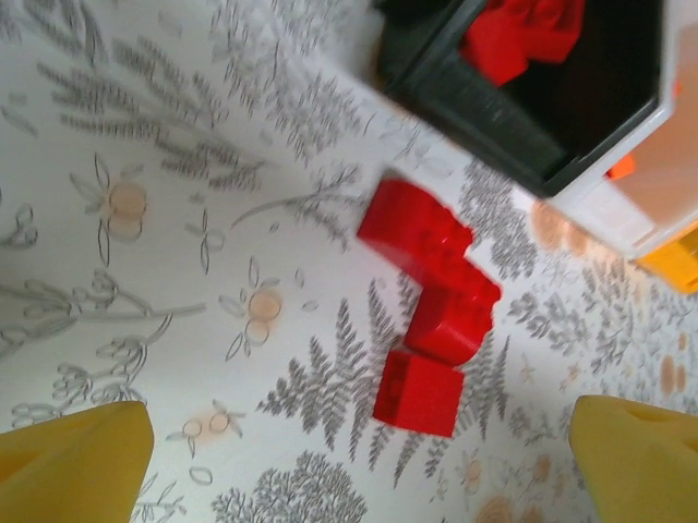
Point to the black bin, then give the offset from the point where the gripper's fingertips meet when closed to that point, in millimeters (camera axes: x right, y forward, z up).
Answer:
(480, 110), offset (52, 84, 98)

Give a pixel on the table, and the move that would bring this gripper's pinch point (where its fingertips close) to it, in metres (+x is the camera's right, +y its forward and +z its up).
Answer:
(163,162), offset (-0.064, 0.044, 0.067)

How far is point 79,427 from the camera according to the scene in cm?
7.8

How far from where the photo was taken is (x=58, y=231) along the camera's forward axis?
12.0cm

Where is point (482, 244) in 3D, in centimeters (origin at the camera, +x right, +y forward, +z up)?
(7.3, 23.9, 1.0)

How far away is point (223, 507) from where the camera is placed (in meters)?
0.147

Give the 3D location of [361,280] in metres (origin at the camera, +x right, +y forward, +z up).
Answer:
(0.004, 0.186, -0.008)

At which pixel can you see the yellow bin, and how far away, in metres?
(678, 262), 0.320 metres

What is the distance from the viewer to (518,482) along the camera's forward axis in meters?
0.255

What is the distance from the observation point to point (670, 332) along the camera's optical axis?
0.422 metres

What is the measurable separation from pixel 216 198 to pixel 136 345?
2.16 inches

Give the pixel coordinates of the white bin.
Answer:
[638, 202]

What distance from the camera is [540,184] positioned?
0.712ft

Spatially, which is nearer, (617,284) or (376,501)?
(376,501)

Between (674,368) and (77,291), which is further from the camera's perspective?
(674,368)

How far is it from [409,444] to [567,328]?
0.160 m

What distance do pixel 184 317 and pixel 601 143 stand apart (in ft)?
0.665

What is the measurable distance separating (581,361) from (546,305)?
64 mm

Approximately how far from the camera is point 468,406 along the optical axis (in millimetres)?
228

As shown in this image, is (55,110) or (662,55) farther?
(662,55)

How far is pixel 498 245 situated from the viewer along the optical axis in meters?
0.249
